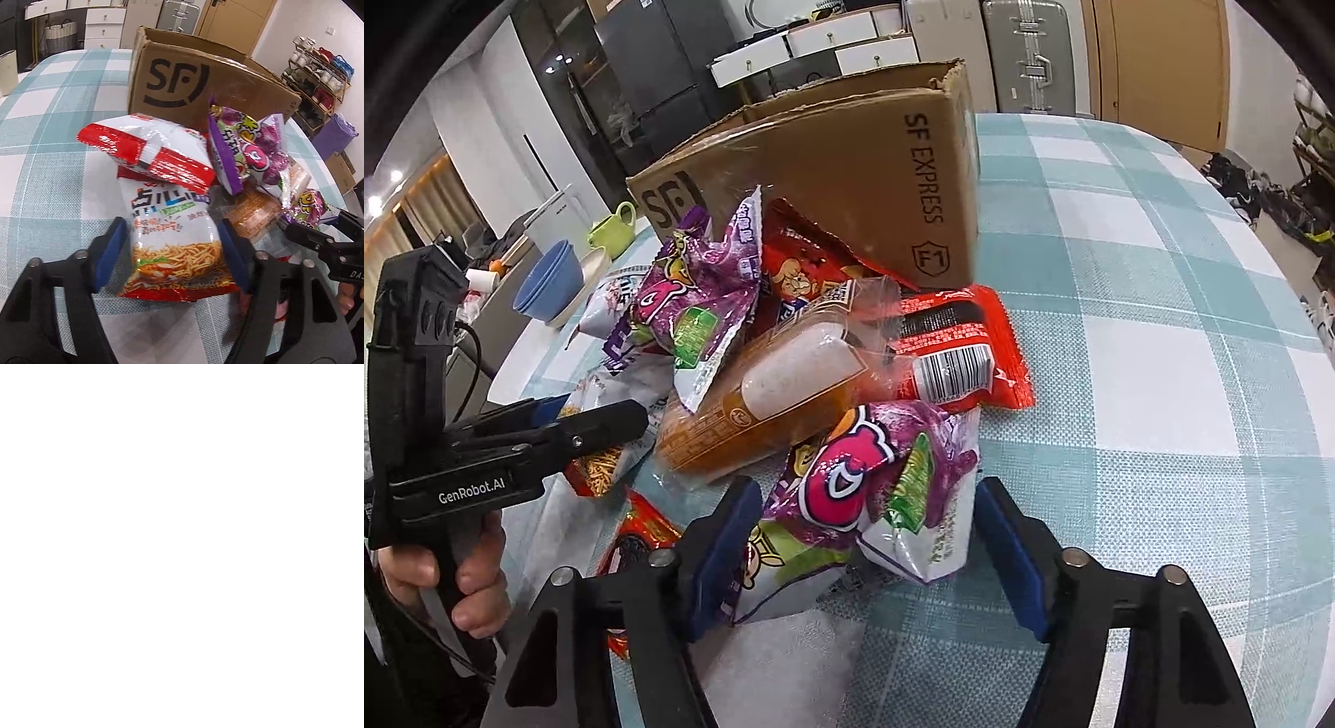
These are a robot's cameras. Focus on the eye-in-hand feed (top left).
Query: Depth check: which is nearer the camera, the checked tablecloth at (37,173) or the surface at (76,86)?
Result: checked tablecloth at (37,173)
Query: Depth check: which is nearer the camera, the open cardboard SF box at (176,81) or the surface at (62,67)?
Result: open cardboard SF box at (176,81)
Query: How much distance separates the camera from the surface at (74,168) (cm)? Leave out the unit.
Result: 15.5
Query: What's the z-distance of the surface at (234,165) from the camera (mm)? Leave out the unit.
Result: 129
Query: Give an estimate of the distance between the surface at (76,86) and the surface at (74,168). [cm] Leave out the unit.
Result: 19.8
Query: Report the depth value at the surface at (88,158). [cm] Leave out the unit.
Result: 16.7
